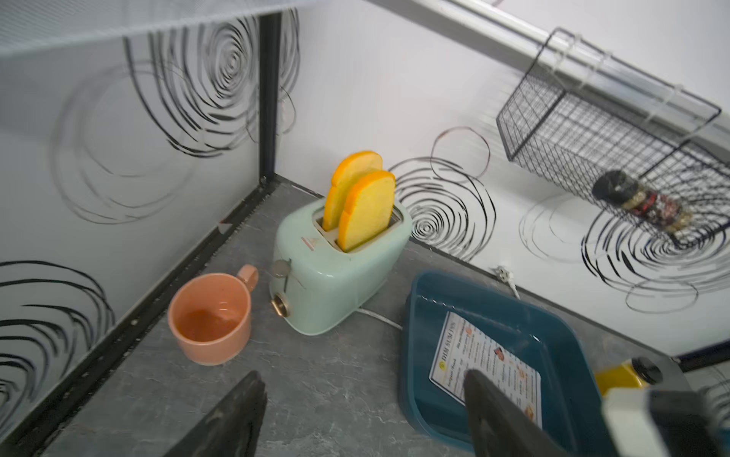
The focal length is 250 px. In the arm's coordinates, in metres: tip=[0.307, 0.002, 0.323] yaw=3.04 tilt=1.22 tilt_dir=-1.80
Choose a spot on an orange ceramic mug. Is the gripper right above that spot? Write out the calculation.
Orange ceramic mug: at (211, 316)
Going straight down, the gripper lands at: (280, 447)
Error right in the image ≈ -0.129 m
Error up in the image ≈ 0.139 m
Image right, in the arm's axes = (cos(yaw), sin(yaw)) = (cos(3.04), sin(3.04)) = (-0.995, 0.101)
Image up, in the arm's axes = (-sin(yaw), cos(yaw)) = (-0.101, -0.995)
Move = error right * image right + error up * image up = -0.129 * (-0.995, 0.101) + 0.139 * (-0.101, -0.995) = (0.114, -0.151) m
New position = tip + move = (0.307, 0.002) + (0.114, -0.151) = (0.421, -0.149) m
Length of the move = sqrt(0.114^2 + (-0.151)^2) = 0.189 m
Lined up (within 0.02 m)? 0.189 >= 0.02, so no
